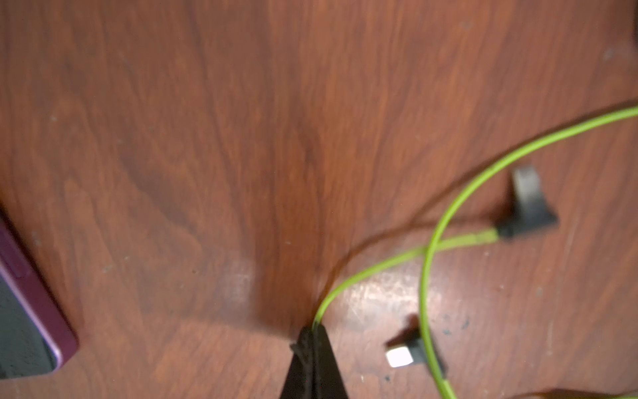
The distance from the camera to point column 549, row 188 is 7.9 cm.
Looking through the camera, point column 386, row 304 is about 9.3 cm away.
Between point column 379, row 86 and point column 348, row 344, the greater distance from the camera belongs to point column 348, row 344.
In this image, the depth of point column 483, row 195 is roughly 8.0 cm.
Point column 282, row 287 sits 9.1 cm from the camera.
